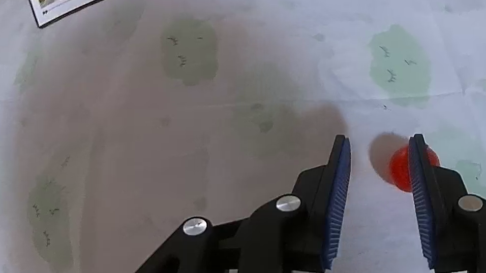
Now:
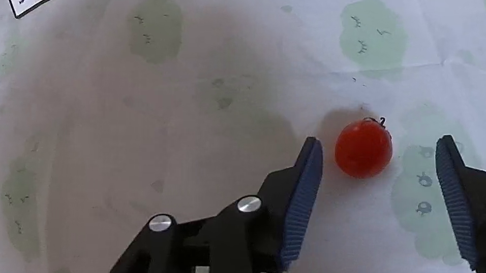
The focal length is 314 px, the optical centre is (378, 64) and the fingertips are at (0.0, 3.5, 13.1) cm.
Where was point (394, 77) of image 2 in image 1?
[421, 105]
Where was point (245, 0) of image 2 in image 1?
[278, 26]
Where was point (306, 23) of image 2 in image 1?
[337, 51]
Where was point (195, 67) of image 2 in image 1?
[232, 90]
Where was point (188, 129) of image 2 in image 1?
[229, 150]
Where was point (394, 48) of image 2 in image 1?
[420, 77]
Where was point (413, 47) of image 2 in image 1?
[437, 76]
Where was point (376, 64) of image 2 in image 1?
[405, 92]
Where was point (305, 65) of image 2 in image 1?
[338, 92]
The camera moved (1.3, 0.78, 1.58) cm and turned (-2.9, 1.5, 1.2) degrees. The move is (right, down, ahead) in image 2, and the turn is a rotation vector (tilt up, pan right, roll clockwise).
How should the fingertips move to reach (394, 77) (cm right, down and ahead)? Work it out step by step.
Match in image 1: (421, 105)
Lens distortion: small
With the camera's turn undone = (421, 105) rotated by (2.9, -1.5, -1.2) degrees = (413, 88)
Parallax in x = 413 - 394 = 19 px
Pixels from centre = 413 - 378 = 35 px
Depth = (focal length * move right - pixels from centre * move ahead) / parallax = (314 * 1.3 - 35 * 1.58) / 19 = (408.2 - 55.3) / 19 = 352.9 / 19 = 18.6 cm
Right of the camera = (x - centre x) * depth / focal length = (394 - 378) * 18.6 / 314 = 0.9 cm
Down from the camera = (y - centre y) * depth / focal length = (77 - 64) * 18.6 / 314 = 0.8 cm
From the fingertips = (right, down, depth) - fingertips = (0.9, 0.8, 18.6) - (0.0, 3.5, 13.1) = (0.9, -2.7, 5.5) cm
If I closed now, would that point be between the fingertips? no
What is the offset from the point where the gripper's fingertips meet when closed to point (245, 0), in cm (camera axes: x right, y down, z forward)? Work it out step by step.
Match in image 1: (278, 26)
Lens distortion: too large to triangulate
Depth by eye ~ 20.6 cm
Right of the camera ~ -9.5 cm
Down from the camera ~ -4.6 cm
From the fingertips = (right, down, depth) - fingertips = (-9.5, -4.6, 20.6) - (0.0, 3.5, 13.1) = (-9.5, -8.1, 7.5) cm
If I closed now, would that point be between the fingertips? no
